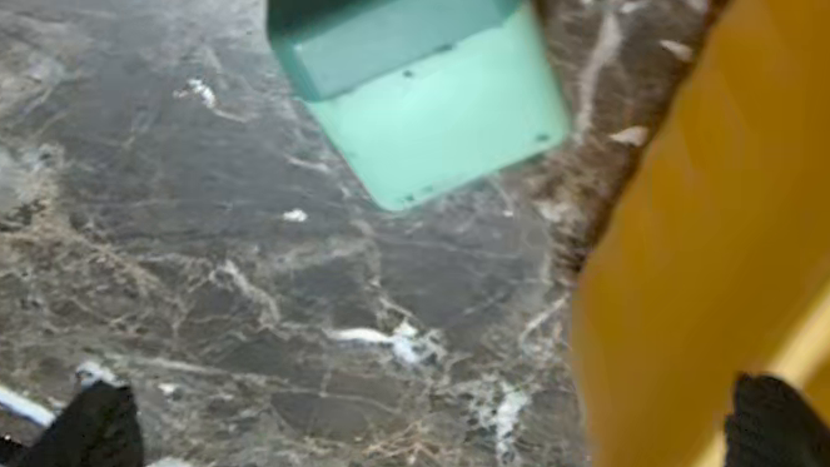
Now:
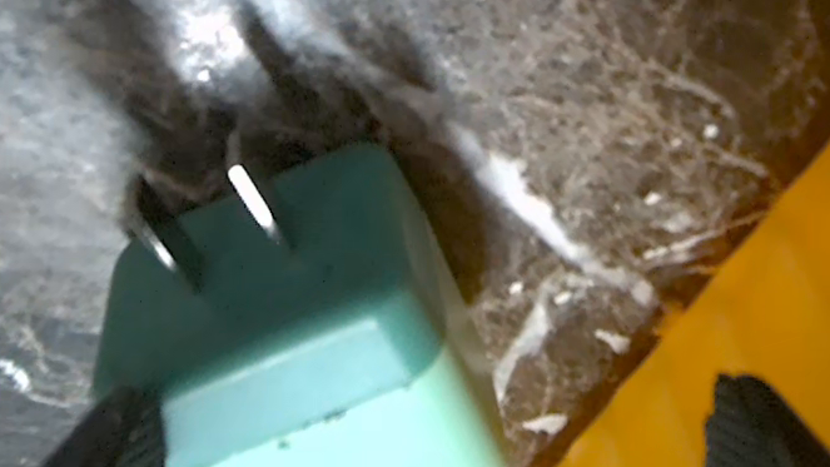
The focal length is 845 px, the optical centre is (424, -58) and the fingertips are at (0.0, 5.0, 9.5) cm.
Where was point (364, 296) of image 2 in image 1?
out of view
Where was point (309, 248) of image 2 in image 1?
out of view
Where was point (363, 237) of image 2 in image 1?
out of view
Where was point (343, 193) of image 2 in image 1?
out of view
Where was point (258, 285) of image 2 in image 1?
out of view
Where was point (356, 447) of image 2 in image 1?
[463, 77]
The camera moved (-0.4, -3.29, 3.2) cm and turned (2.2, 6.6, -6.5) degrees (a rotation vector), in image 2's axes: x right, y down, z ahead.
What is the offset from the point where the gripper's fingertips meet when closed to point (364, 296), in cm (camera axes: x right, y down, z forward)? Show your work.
Match in image 1: out of view, so can't triangulate
Depth: about 9.7 cm
Right of the camera: about -0.7 cm
Down from the camera: about 3.8 cm
From the fingertips = (right, down, depth) - fingertips = (-0.7, 3.8, 9.7) - (0.0, 5.0, 9.5) = (-0.7, -1.2, 0.2) cm
If I closed now, would that point be between the fingertips? maybe
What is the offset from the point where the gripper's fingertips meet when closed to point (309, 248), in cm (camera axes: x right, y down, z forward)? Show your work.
Match in image 1: out of view, so can't triangulate
Depth: about 10.2 cm
Right of the camera: about -1.4 cm
Down from the camera: about 3.5 cm
From the fingertips = (right, down, depth) - fingertips = (-1.4, 3.5, 10.2) - (0.0, 5.0, 9.5) = (-1.4, -1.5, 0.7) cm
If I closed now, would that point be between the fingertips? maybe
